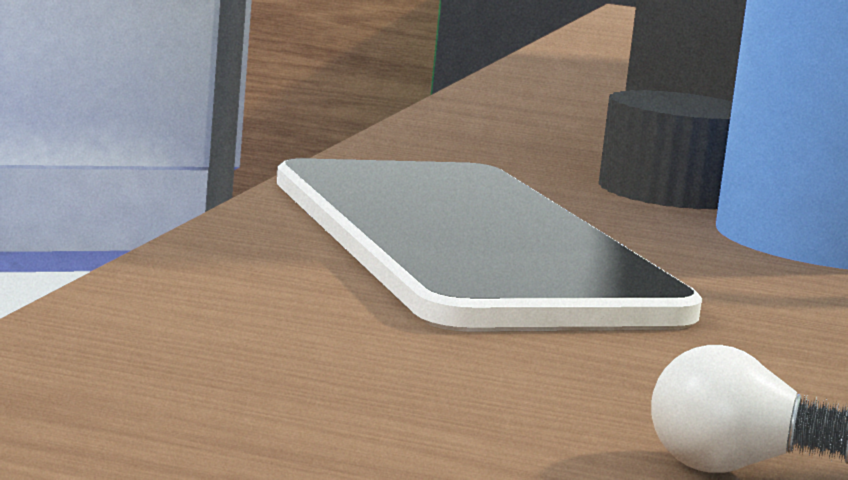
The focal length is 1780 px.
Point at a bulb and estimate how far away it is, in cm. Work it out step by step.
Position in the image: (738, 413)
Edge pixels: (749, 355), (749, 464)
Size in the image = 464 - 355 = 109 px
Real size ≈ 2.1 cm
Distance = focal length · real size / size in the image = 1780 · 2.1 / 109 = 34.3 cm
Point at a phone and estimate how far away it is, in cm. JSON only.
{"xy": [483, 249], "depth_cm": 47.1}
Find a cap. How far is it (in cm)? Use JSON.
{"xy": [665, 148], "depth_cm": 58.1}
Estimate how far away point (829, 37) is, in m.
0.51
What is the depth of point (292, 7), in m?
3.01
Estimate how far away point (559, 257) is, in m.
0.47
